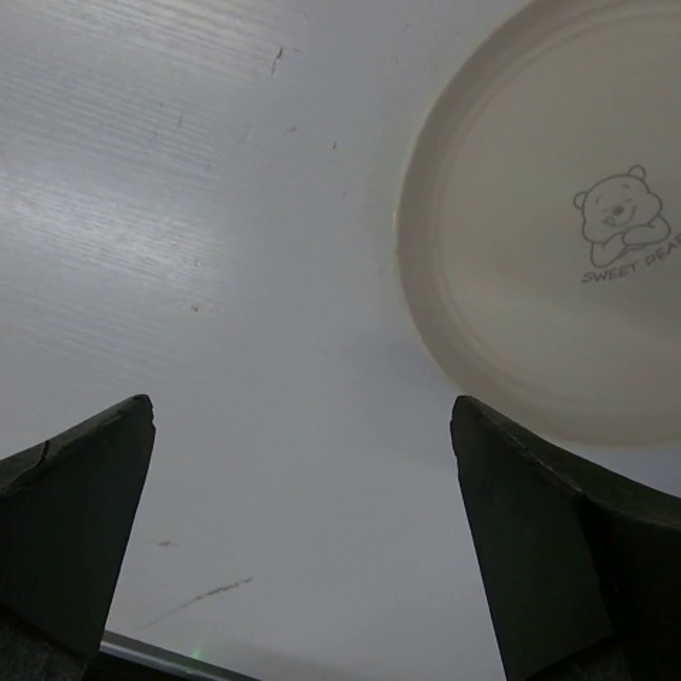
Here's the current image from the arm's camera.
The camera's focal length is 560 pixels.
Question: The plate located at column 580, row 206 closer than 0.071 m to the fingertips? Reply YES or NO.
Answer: NO

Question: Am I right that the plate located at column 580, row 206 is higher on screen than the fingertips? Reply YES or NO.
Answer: YES

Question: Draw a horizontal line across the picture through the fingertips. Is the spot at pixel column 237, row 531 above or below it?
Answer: below

